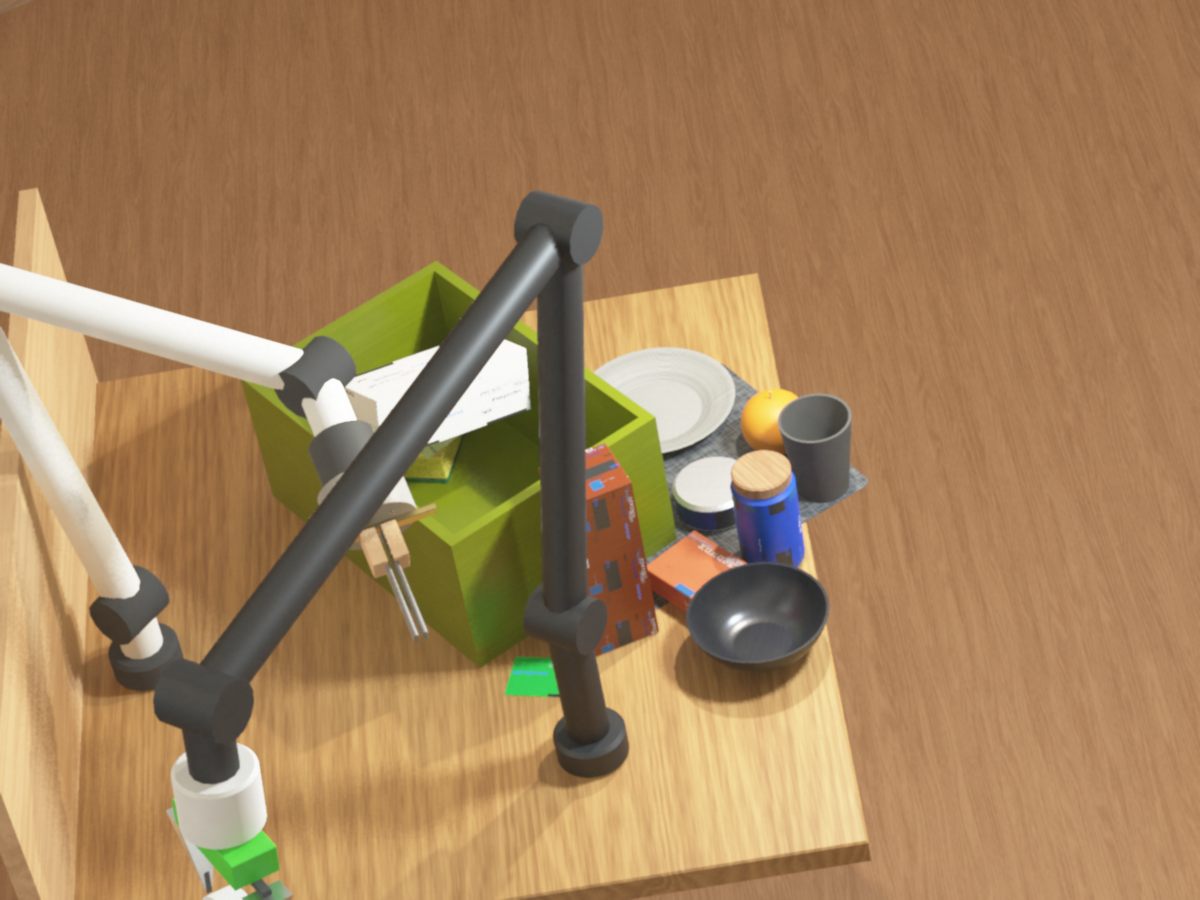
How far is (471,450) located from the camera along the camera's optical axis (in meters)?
3.733

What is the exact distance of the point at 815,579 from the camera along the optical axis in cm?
344.1

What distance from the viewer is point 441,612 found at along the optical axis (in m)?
3.489

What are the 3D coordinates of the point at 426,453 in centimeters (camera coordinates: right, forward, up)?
(-18.5, 366.9, -0.4)

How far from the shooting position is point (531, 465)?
12.140 ft

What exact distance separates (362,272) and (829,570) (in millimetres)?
1007

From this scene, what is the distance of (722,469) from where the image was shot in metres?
3.603

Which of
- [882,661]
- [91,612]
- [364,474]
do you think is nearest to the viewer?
[364,474]

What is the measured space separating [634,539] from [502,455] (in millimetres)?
362

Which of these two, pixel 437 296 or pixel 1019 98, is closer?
pixel 437 296

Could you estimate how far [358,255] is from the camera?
5.203 m

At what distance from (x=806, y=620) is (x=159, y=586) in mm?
656

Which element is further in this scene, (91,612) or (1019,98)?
(1019,98)

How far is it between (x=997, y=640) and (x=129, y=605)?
4.458 ft

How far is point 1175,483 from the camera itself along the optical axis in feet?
14.990

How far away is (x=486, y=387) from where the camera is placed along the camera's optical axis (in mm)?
3567

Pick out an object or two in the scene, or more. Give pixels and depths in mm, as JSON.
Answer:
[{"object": "jar", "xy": [767, 509], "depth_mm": 3452}, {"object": "cup", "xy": [818, 445], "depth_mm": 3526}]

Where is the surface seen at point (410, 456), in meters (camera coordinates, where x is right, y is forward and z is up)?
(-0.159, 2.893, -0.005)
